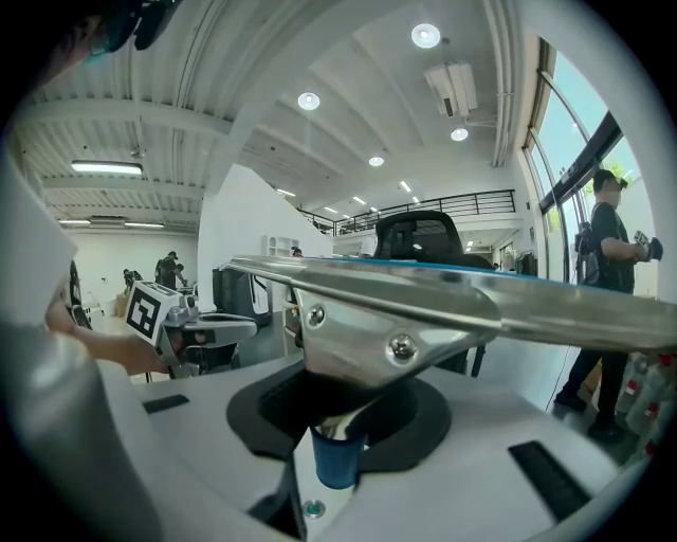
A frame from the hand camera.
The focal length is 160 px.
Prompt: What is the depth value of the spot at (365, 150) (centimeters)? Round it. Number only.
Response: 475

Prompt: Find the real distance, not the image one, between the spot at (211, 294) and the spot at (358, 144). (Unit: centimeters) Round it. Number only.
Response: 592

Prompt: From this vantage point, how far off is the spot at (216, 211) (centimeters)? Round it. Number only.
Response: 246

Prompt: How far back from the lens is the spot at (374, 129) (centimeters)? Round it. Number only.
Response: 389

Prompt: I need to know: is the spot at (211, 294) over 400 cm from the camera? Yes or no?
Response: No.

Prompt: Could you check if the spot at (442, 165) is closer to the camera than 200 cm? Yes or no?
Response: No.

